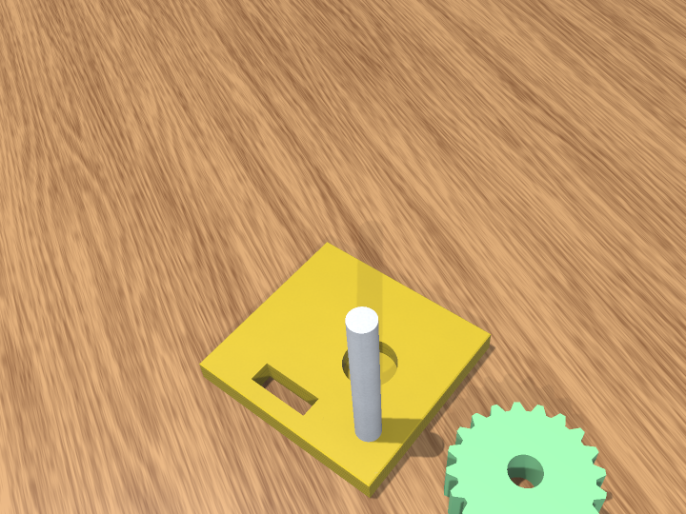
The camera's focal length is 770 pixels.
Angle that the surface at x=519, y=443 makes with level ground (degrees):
0
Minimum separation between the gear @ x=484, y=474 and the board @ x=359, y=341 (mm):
15
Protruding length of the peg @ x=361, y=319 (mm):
69
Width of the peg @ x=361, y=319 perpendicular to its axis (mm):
10
